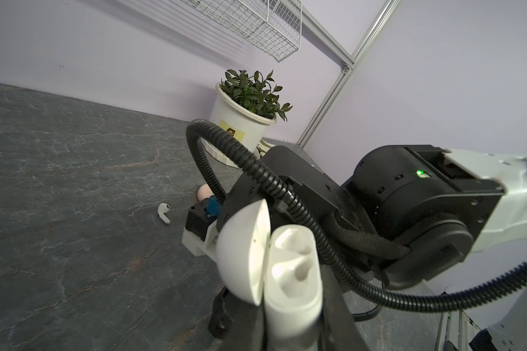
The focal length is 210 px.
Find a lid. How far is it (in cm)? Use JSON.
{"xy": [243, 252], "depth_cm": 7.1}
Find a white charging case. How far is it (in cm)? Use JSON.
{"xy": [294, 268], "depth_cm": 7.3}
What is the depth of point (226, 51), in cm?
56.9
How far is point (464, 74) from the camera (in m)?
0.65
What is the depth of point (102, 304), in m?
0.22
